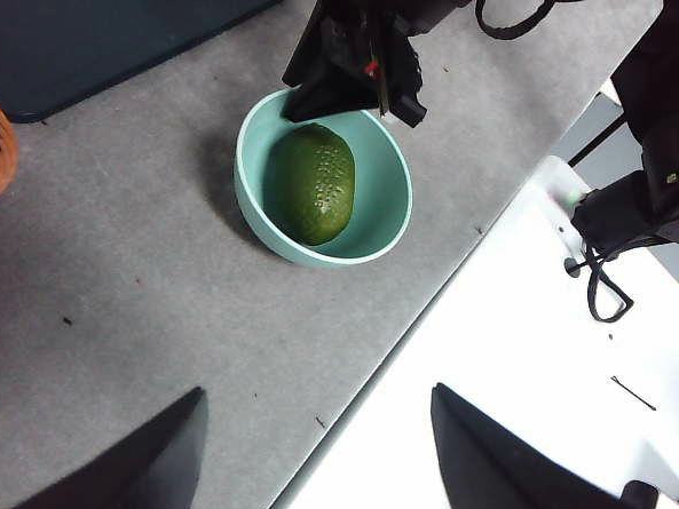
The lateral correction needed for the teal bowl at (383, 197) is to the right.
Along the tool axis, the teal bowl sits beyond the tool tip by 25.3 cm.
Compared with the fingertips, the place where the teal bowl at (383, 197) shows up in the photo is higher.
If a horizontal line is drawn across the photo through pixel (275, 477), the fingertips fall above it.
